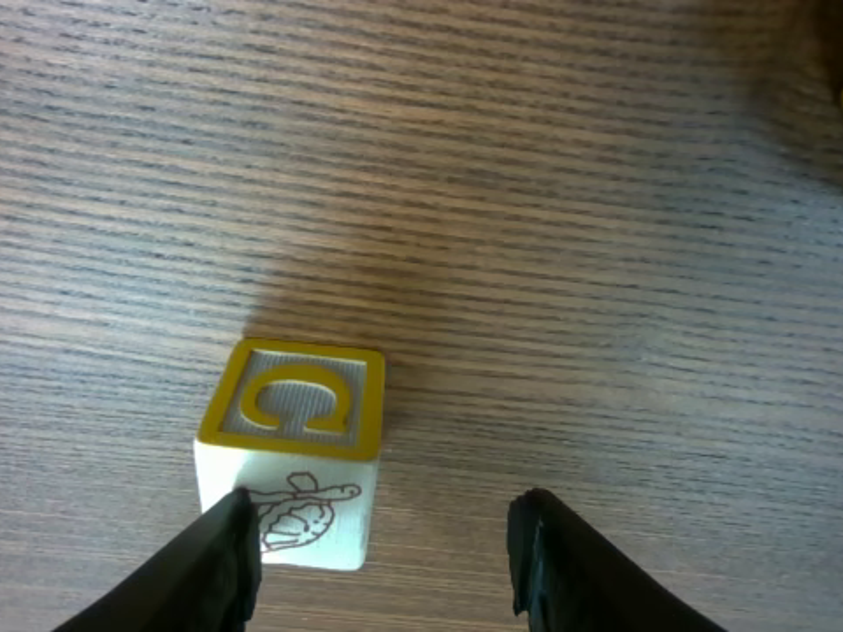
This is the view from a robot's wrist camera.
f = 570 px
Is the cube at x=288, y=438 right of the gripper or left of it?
left

